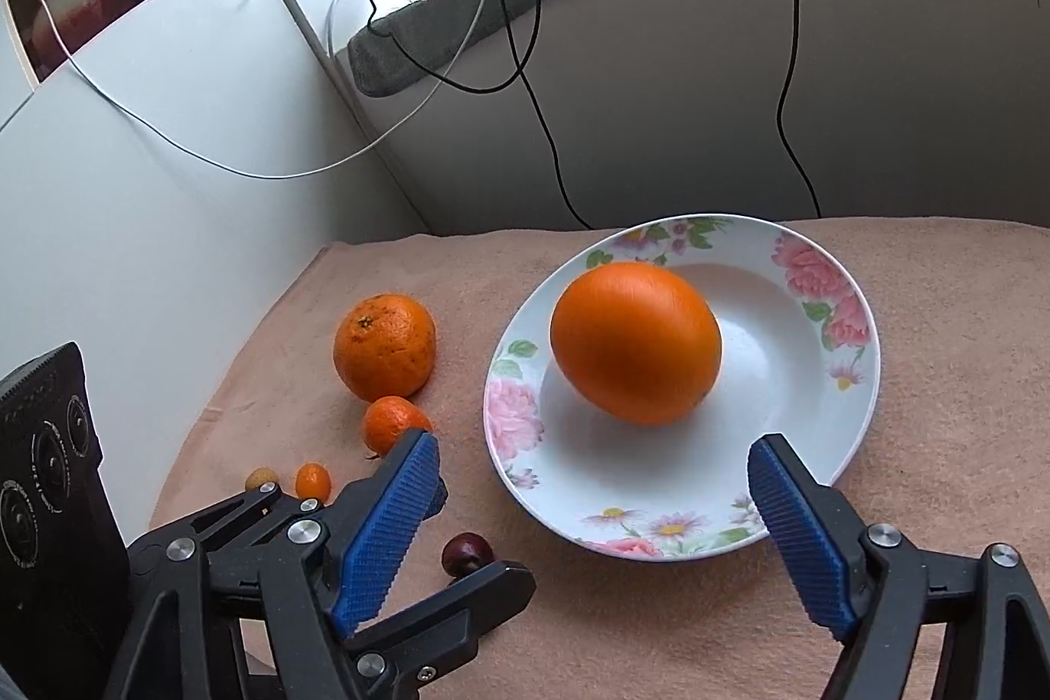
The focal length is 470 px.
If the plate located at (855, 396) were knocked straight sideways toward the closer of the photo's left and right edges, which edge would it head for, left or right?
right
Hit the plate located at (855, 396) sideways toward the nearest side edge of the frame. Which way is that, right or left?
right
